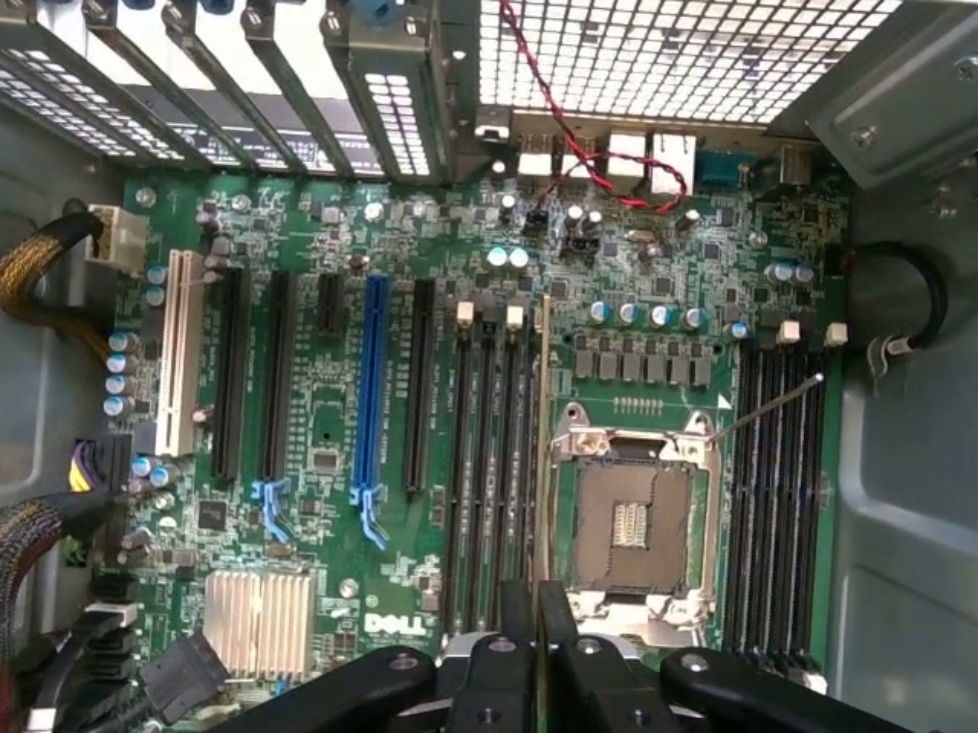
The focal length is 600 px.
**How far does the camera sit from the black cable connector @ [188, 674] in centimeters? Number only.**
20.9

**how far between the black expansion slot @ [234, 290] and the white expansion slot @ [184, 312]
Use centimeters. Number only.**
2.2

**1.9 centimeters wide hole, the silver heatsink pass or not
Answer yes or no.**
No.

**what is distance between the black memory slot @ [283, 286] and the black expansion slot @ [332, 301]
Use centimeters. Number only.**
2.2

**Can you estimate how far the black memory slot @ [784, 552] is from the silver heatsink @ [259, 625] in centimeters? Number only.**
22.9

